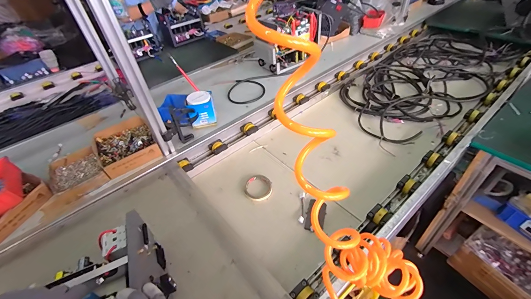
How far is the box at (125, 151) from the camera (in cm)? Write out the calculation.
Endpoints: (98, 158), (151, 134)
Real size ≈ 20.8 cm
Size in pixels = √((151 − 98)² + (158 − 134)²) = 58 px
Focal length ≈ 250 px
Depth = focal length × real size / size in pixels = 250 × 20.8 / 58 = 89.7 cm
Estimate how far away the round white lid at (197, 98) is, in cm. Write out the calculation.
Endpoints: (185, 99), (211, 95)
Real size ≈ 9.5 cm
Size in pixels = √((211 − 185)² + (99 − 95)²) = 26 px
Depth = focal length × real size / size in pixels = 250 × 9.5 / 26 = 91.3 cm
